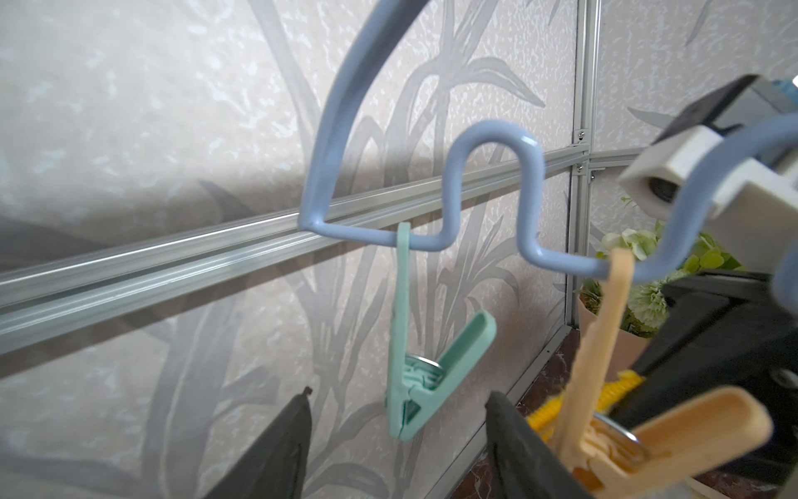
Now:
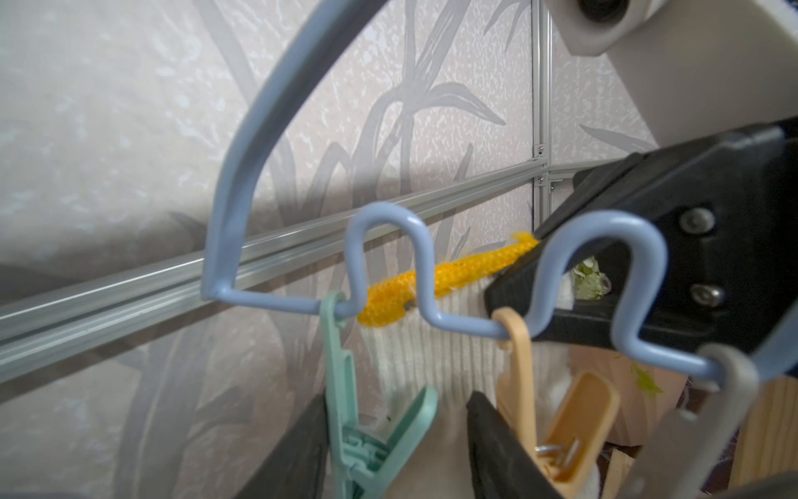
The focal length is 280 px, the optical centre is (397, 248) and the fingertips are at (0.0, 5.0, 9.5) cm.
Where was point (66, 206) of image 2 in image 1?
[97, 167]
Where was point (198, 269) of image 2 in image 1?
[228, 239]
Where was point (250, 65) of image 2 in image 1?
[283, 26]
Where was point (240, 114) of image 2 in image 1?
[271, 79]
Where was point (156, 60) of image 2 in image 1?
[188, 16]
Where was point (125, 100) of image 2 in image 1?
[156, 58]
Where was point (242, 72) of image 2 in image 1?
[275, 34]
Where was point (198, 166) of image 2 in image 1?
[229, 134]
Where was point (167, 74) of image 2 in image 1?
[199, 32]
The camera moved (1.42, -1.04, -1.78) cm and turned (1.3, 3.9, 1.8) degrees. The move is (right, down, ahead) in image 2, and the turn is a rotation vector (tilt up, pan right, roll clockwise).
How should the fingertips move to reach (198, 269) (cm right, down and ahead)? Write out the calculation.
In image 1: (228, 239)
Lens distortion: small, but non-square pixels can throw off triangulation
Estimated depth ≈ 18.2 cm
Right of the camera = (x − centre x) × depth ÷ focal length = (198 − 397) × 18.2 ÷ 280 = -12.9 cm
Down from the camera = (y − centre y) × depth ÷ focal length = (269 − 248) × 18.2 ÷ 280 = 1.4 cm
From the fingertips = (right, down, depth) − fingertips = (-12.9, 1.4, 18.2) − (0.0, 5.0, 9.5) = (-12.9, -3.6, 8.7) cm
Would closing now pinch that exact spot? no
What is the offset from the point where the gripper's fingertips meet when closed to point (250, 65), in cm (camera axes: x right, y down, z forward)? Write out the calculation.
In image 1: (283, 26)
Lens distortion: small, but non-square pixels can throw off triangulation
Estimated depth ≈ 23.0 cm
Right of the camera ≈ -12.1 cm
Down from the camera ≈ -14.1 cm
From the fingertips = (right, down, depth) − fingertips = (-12.1, -14.1, 23.0) − (0.0, 5.0, 9.5) = (-12.1, -19.1, 13.5) cm
Would closing now pinch that exact spot? no
